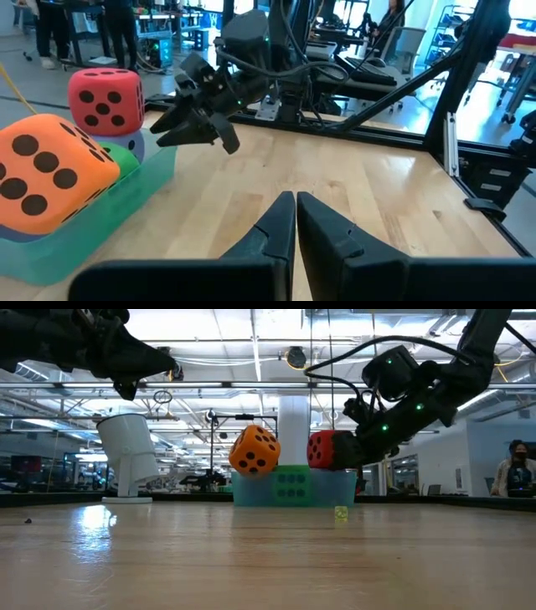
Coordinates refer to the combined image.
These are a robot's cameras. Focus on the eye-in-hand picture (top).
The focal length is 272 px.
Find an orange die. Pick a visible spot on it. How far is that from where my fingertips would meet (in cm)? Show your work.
Where the fingertips would meet: at (294, 201), depth ≈ 11.0 cm
Orange die: at (46, 180), depth ≈ 22.5 cm
Ahead = object depth − fingertip depth = 22.5 − 11.0 = 11.5 cm
Right of the fingertips ≈ -19.8 cm
Down from the fingertips ≈ 0.4 cm
Total distance = √(ahead² + right² + down²) = √(11.5² + (-19.8)² + 0.4²) = 22.9 cm
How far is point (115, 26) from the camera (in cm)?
341.6
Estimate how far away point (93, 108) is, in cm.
35.3
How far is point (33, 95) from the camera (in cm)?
278.5
